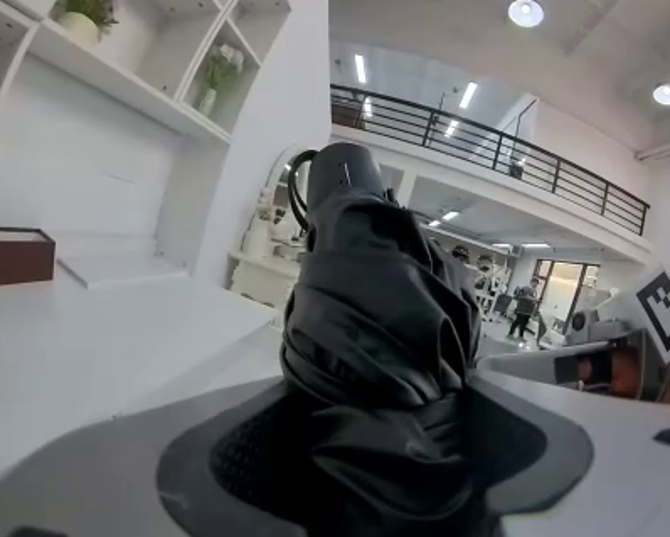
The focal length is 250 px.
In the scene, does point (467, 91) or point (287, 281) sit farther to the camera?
point (467, 91)

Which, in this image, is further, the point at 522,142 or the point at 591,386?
the point at 522,142

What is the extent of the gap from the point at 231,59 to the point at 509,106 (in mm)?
5740

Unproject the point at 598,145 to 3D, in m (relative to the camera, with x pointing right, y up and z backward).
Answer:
(5.159, 2.362, -3.031)

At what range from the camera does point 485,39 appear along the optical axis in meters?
3.030

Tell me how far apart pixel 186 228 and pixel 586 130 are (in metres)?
6.435

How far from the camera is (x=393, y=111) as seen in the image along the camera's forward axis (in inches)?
158.32

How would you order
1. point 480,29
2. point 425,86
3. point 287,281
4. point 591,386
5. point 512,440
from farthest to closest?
point 425,86, point 480,29, point 287,281, point 591,386, point 512,440

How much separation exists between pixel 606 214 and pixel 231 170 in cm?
580.8

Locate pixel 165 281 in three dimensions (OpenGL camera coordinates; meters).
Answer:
(-0.562, -0.053, -0.786)

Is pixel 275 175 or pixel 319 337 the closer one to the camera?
pixel 319 337

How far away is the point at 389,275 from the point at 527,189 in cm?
465.5

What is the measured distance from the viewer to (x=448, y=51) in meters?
3.497

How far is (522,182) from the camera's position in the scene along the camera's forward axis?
3301mm

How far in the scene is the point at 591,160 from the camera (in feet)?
10.198

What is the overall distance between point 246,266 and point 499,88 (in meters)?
5.567

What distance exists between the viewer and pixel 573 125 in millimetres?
3159

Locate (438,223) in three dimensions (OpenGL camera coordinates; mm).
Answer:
(2287, 996, -5228)

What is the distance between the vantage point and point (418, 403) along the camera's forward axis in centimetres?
8.0

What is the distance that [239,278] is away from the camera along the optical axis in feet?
5.067

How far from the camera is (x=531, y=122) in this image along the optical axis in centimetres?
347.3

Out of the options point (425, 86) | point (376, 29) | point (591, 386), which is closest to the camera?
point (591, 386)

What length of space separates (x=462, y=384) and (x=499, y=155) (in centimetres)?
487.4
